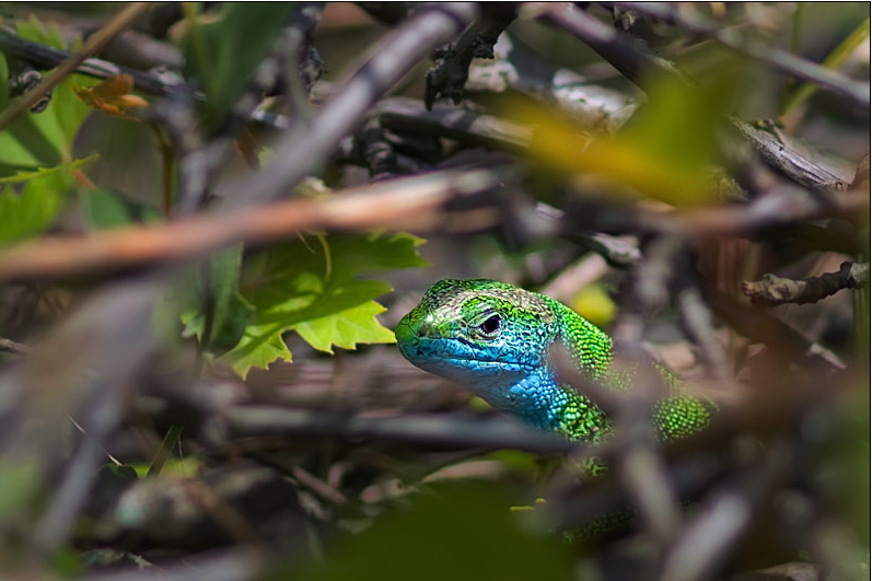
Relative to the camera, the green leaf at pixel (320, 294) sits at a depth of 26.9cm.
